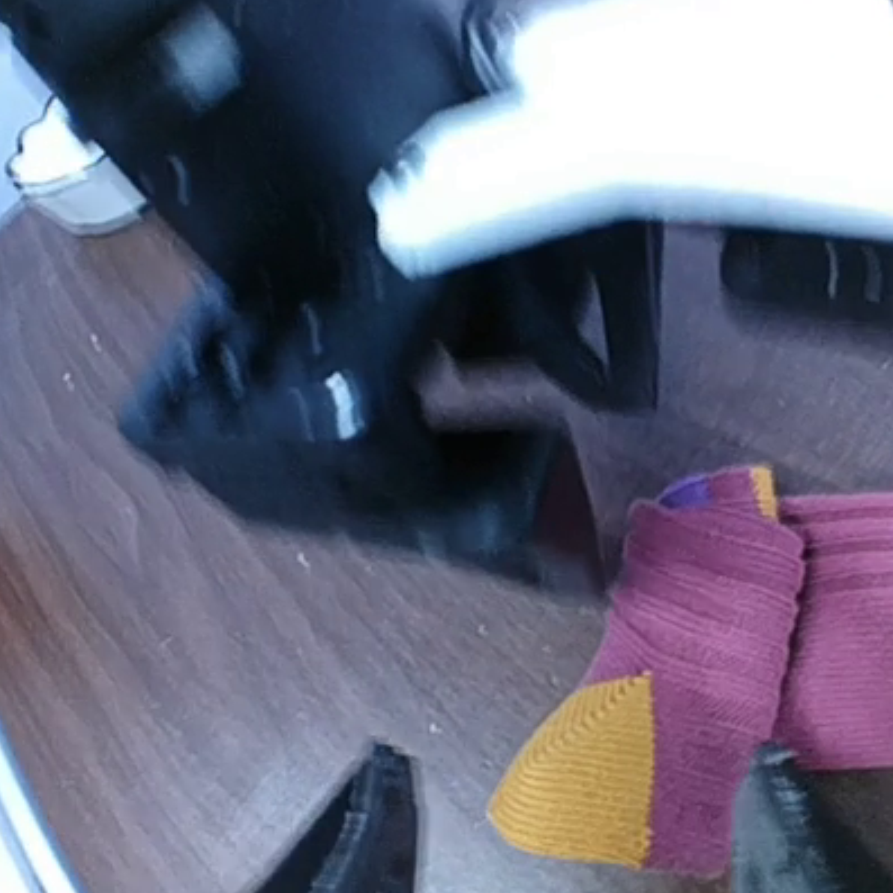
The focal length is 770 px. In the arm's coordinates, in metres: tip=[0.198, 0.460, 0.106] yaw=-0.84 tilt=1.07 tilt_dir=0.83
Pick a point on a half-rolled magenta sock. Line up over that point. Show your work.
Half-rolled magenta sock: at (628, 777)
Where the gripper would land: (626, 810)
Gap right in the picture ≈ 0.000 m
Gap up in the picture ≈ 0.008 m
Picture right, in the arm's axes = (cos(yaw), sin(yaw)) = (cos(-0.84), sin(-0.84)) = (0.667, -0.745)
Picture up, in the arm's axes = (-sin(yaw), cos(yaw)) = (0.745, 0.667)
Move = gap right × picture right + gap up × picture up = 0.000 × (0.667, -0.745) + 0.008 × (0.745, 0.667) = (0.006, 0.005) m
Target = tip + move = (0.198, 0.460) + (0.006, 0.005) = (0.204, 0.465) m
Distance to move = √(0.006² + 0.005²) = 0.008 m
Lined up before the move (within 0.02 m)? 0.008 < 0.02, so yes
